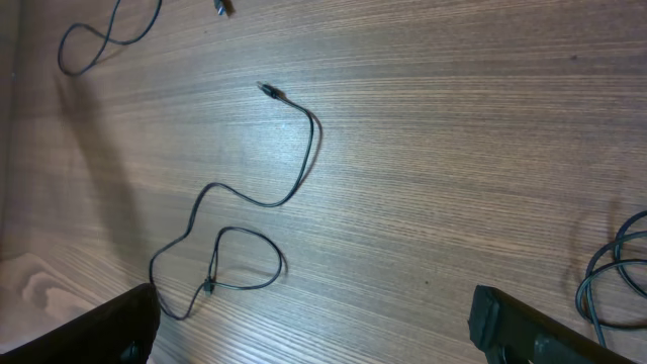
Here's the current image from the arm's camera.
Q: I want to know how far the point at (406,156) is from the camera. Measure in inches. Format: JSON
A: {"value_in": 12.4}
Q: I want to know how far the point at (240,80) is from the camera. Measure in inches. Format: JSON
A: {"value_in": 16.2}
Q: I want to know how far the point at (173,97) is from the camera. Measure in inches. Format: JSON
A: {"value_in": 18.4}
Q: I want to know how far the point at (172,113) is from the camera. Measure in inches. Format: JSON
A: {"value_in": 18.5}
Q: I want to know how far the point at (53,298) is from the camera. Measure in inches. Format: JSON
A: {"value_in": 24.0}
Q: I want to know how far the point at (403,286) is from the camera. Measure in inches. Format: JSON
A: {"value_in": 12.3}
